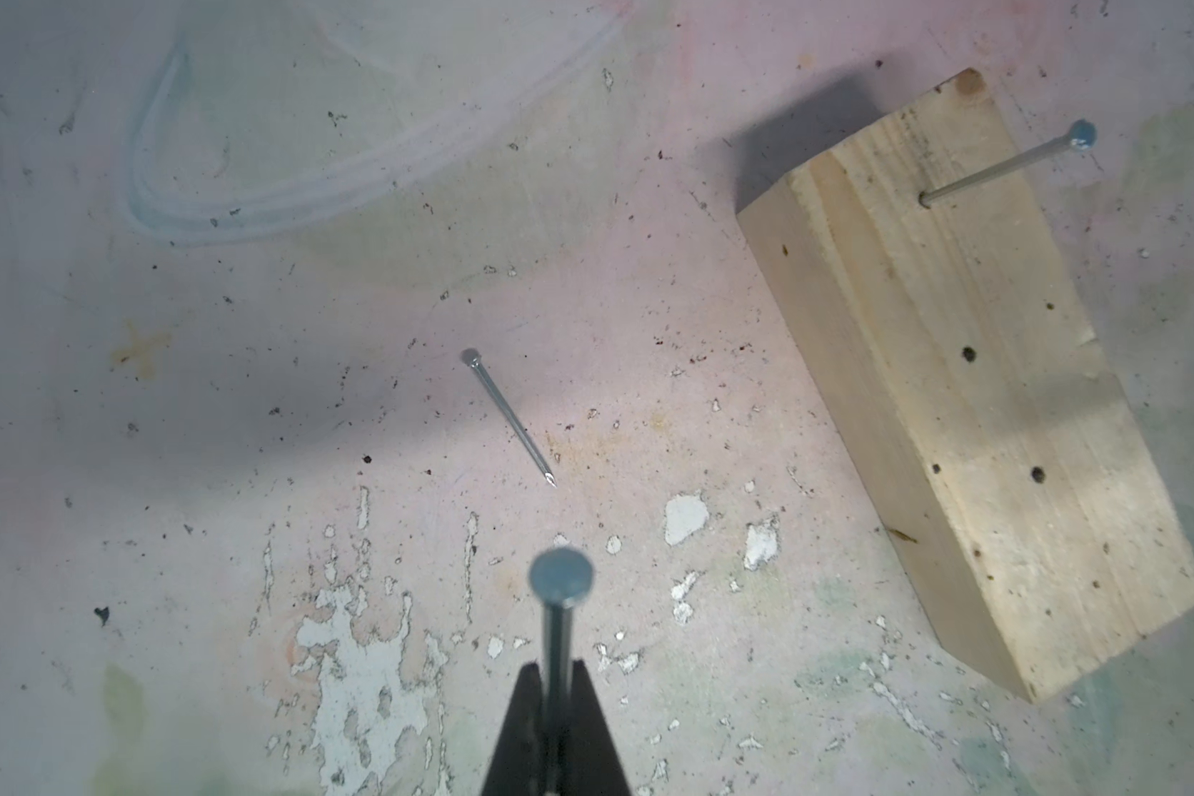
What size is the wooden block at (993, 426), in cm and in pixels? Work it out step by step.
True size ≈ 19.8 cm
Edges: (853, 135), (1106, 660)
Size in pixels = √((1106 - 853)² + (660 - 135)²) = 583 px
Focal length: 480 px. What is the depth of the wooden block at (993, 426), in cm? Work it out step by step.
Distance = focal length · true size / size in pixels = 480 · 19.8 / 583 = 16.3 cm
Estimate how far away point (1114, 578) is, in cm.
17.2
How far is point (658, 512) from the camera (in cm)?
20.2
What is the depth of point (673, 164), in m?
0.200
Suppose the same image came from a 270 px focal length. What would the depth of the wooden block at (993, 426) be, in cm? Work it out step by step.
Distance = focal length · true size / size in pixels = 270 · 19.8 / 583 = 9.2 cm
